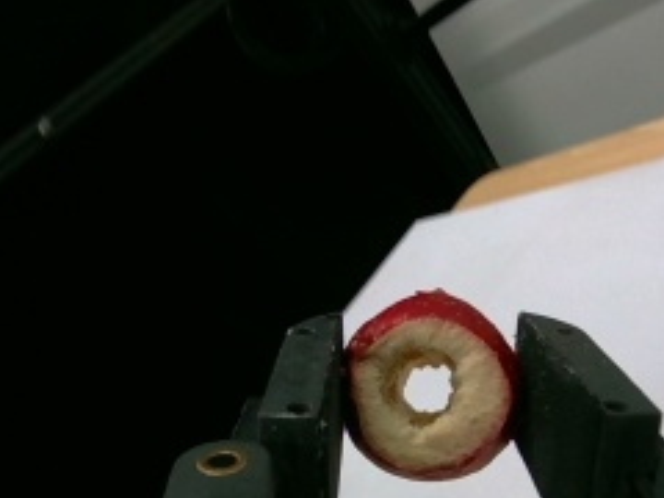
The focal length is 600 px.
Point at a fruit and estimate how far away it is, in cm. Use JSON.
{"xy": [430, 333], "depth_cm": 8.5}
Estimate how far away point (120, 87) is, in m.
1.214
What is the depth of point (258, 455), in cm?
6.7
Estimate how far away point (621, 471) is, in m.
0.070
